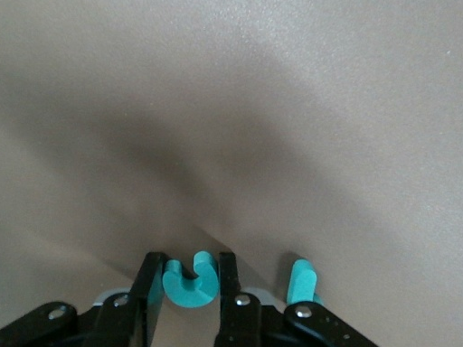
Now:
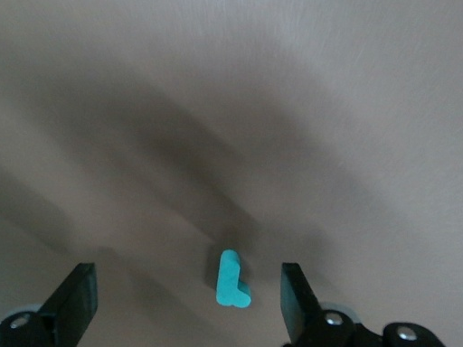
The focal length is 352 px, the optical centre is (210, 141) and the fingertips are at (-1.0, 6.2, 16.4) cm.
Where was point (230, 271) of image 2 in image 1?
[306, 282]
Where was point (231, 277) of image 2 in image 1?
[306, 289]
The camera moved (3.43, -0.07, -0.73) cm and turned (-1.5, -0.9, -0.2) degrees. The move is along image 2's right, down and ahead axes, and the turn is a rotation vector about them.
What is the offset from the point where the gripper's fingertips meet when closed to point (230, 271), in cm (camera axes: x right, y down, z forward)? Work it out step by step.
Same point in image 1: (306, 282)
Lens distortion: small
With the camera's turn undone = (306, 282) rotated by (1.5, 0.9, 0.2) degrees = (310, 272)
Parallax in x = 310 - 230 = 80 px
Pixels from centre = 310 - 210 = 100 px
Depth = (focal length * move right - pixels from centre * move ahead) / parallax = (352 * 3.43 - 100 * (-0.73)) / 80 = (1207.36 - (-73)) / 80 = 1280.36 / 80 = 16.0 cm
Right of the camera = (x - centre x) * depth / focal length = (230 - 210) * 16.0 / 352 = 0.9 cm
Down from the camera = (y - centre y) * depth / focal length = (271 - 141) * 16.0 / 352 = 5.9 cm
Offset = (right, down, depth) - fingertips = (0.9, 5.9, 16.0) - (-1.0, 6.2, 16.4) = (1.9, -0.3, -0.4) cm
Between the fingers? yes
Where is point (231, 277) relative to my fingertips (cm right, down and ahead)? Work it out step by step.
Same point in image 1: (306, 289)
Lens distortion: small
With the camera's turn undone = (306, 289) rotated by (1.5, 0.9, 0.2) degrees = (310, 279)
Parallax in x = 310 - 231 = 79 px
Pixels from centre = 310 - 210 = 100 px
Depth = (focal length * move right - pixels from centre * move ahead) / parallax = (352 * 3.43 - 100 * (-0.73)) / 79 = (1207.36 - (-73)) / 79 = 1280.36 / 79 = 16.2 cm
Right of the camera = (x - centre x) * depth / focal length = (231 - 210) * 16.2 / 352 = 1.0 cm
Down from the camera = (y - centre y) * depth / focal length = (277 - 141) * 16.2 / 352 = 6.3 cm
Offset = (right, down, depth) - fingertips = (1.0, 6.3, 16.2) - (-1.0, 6.2, 16.4) = (2.0, 0.1, -0.2) cm
Between the fingers? yes
